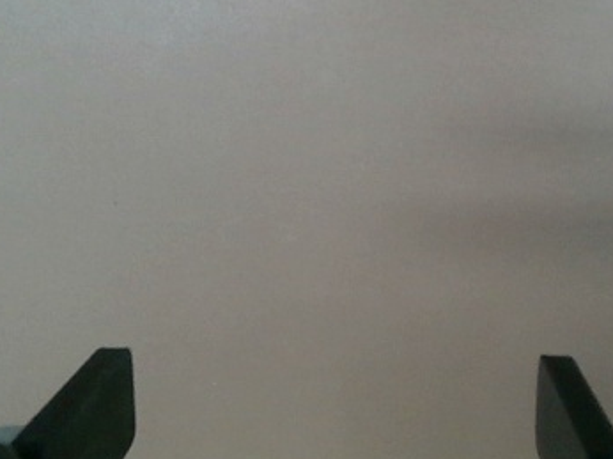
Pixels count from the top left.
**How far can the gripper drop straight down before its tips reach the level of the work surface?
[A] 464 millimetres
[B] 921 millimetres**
A

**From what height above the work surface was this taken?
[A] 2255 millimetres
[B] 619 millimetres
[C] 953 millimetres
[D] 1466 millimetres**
B

